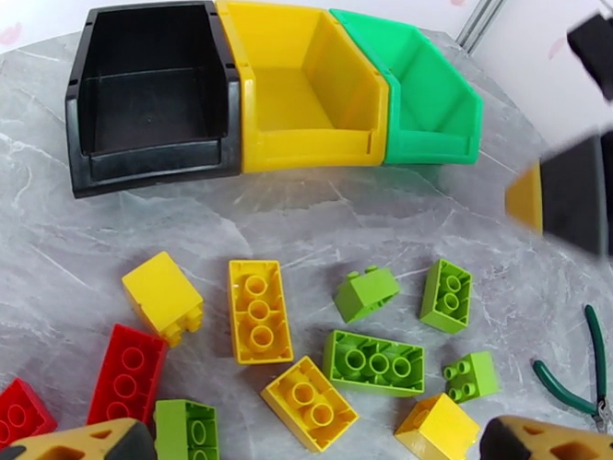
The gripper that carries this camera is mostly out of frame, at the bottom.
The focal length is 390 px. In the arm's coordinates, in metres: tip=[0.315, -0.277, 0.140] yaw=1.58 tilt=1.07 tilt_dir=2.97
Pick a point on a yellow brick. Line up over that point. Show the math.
Yellow brick: pixel (439, 432)
Going straight down, the gripper lands at: (251, 456)
Error right in the image: about 0.106 m
Error up in the image: about 0.012 m
Image right, in the arm's axes = (cos(yaw), sin(yaw)) = (cos(1.58), sin(1.58)) = (-0.009, 1.000)
Image up, in the arm's axes = (-sin(yaw), cos(yaw)) = (-1.000, -0.009)
Move = error right * image right + error up * image up = 0.106 * (-0.009, 1.000) + 0.012 * (-1.000, -0.009) = (-0.013, 0.106) m
New position = tip + move = (0.315, -0.277) + (-0.013, 0.106) = (0.302, -0.171) m
Length of the move = sqrt((-0.013)^2 + 0.106^2) = 0.107 m
Lined up before the move (within 0.02 m)? 0.107 >= 0.02, so no
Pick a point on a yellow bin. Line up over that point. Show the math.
Yellow bin: pixel (315, 98)
Going straight down, the gripper lands at: (251, 456)
Error right in the image: about 0.034 m
Error up in the image: about 0.325 m
Image right, in the arm's axes = (cos(yaw), sin(yaw)) = (cos(1.58), sin(1.58)) = (-0.009, 1.000)
Image up, in the arm's axes = (-sin(yaw), cos(yaw)) = (-1.000, -0.009)
Move = error right * image right + error up * image up = 0.034 * (-0.009, 1.000) + 0.325 * (-1.000, -0.009) = (-0.325, 0.031) m
New position = tip + move = (0.315, -0.277) + (-0.325, 0.031) = (-0.010, -0.246) m
Length of the move = sqrt((-0.325)^2 + 0.031^2) = 0.326 m
Lined up before the move (within 0.02 m)? 0.326 >= 0.02, so no
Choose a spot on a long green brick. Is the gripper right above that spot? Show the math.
Long green brick: pixel (359, 362)
Going straight down, the gripper lands at: (251, 456)
Error right in the image: about 0.061 m
Error up in the image: about 0.060 m
Image right, in the arm's axes = (cos(yaw), sin(yaw)) = (cos(1.58), sin(1.58)) = (-0.009, 1.000)
Image up, in the arm's axes = (-sin(yaw), cos(yaw)) = (-1.000, -0.009)
Move = error right * image right + error up * image up = 0.061 * (-0.009, 1.000) + 0.060 * (-1.000, -0.009) = (-0.061, 0.060) m
New position = tip + move = (0.315, -0.277) + (-0.061, 0.060) = (0.254, -0.217) m
Length of the move = sqrt((-0.061)^2 + 0.060^2) = 0.086 m
Lined up (within 0.02 m)? 0.086 >= 0.02, so no
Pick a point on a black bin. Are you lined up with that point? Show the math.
Black bin: pixel (154, 82)
Going straight down, the gripper lands at: (251, 456)
Error right in the image: about -0.128 m
Error up in the image: about 0.301 m
Image right, in the arm's axes = (cos(yaw), sin(yaw)) = (cos(1.58), sin(1.58)) = (-0.009, 1.000)
Image up, in the arm's axes = (-sin(yaw), cos(yaw)) = (-1.000, -0.009)
Move = error right * image right + error up * image up = -0.128 * (-0.009, 1.000) + 0.301 * (-1.000, -0.009) = (-0.300, -0.131) m
New position = tip + move = (0.315, -0.277) + (-0.300, -0.131) = (0.015, -0.408) m
Length of the move = sqrt((-0.300)^2 + (-0.131)^2) = 0.327 m
Lined up (within 0.02 m)? 0.327 >= 0.02, so no
